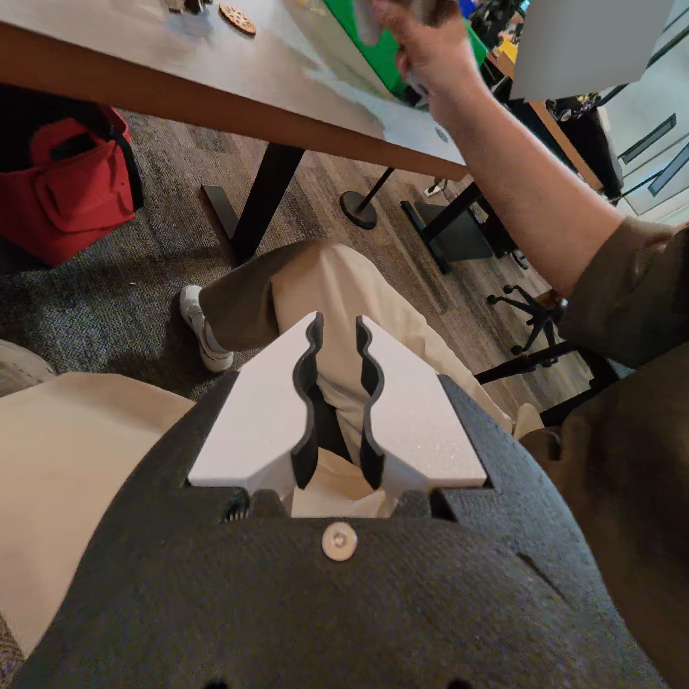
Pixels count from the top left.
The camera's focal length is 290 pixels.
<question>Does the table at (223, 101) or the gear at (237, 17) sit farther from the camera?</question>
<answer>The gear.</answer>
<question>Does the red bag at (63, 186) lie farther from the camera than the bare forearm at (503, 179)?</question>
<answer>Yep.</answer>
<question>camera distance: the point at (531, 148) less than the point at (51, 247)?</question>
<answer>Yep.</answer>
<question>Would you say the point at (39, 241) or the point at (3, 531) is farther from the camera?</question>
<answer>The point at (39, 241).</answer>
